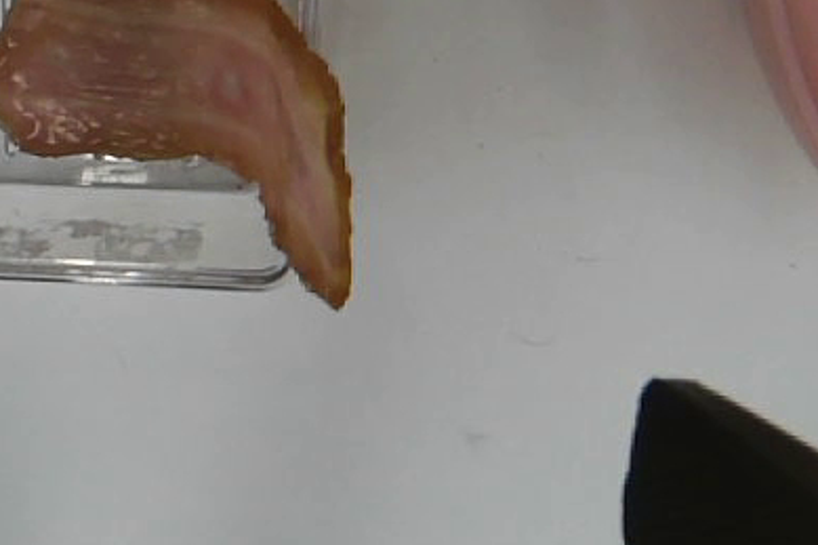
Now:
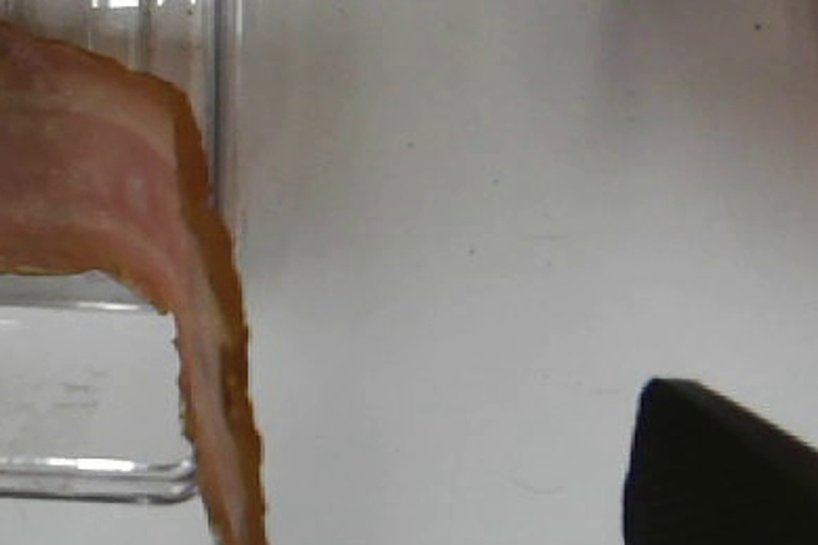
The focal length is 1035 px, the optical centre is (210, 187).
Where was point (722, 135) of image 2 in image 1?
[670, 53]
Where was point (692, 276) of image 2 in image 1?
[650, 165]
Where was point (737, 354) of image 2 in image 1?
[686, 229]
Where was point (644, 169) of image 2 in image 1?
[612, 80]
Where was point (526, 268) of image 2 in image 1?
[523, 159]
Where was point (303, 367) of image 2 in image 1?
hidden
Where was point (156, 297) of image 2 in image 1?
[242, 167]
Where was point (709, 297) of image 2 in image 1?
[664, 182]
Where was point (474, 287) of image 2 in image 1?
[483, 174]
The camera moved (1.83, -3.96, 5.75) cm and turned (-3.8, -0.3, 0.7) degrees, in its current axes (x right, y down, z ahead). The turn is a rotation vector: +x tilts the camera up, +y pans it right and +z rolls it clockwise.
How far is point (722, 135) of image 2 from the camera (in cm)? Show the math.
Same point in image 1: (670, 53)
Lens distortion: small
With the camera's turn undone = (670, 53) rotated by (3.8, 0.3, -0.7) degrees = (680, -24)
Disparity in y = -24 - 135 = -159 px
Pixels from centre = -24 - 187 = -211 px
Depth = (focal length · move down - pixels from centre · move ahead) / disparity = (1035 · (-3.96) - (-211) · 5.75) / (-159) = (-4098.6 - (-1213.25)) / (-159) = -2885.35 / (-159) = 18.1 cm
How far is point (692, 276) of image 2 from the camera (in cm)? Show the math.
Same point in image 1: (650, 165)
Lens distortion: small
With the camera's turn undone = (650, 165) rotated by (3.8, 0.3, -0.7) degrees = (657, 91)
Disparity in y = 91 - 276 = -185 px
Pixels from centre = 91 - 187 = -96 px
Depth = (focal length · move down - pixels from centre · move ahead) / disparity = (1035 · (-3.96) - (-96) · 5.75) / (-185) = (-4098.6 - (-552)) / (-185) = -3546.6 / (-185) = 19.2 cm
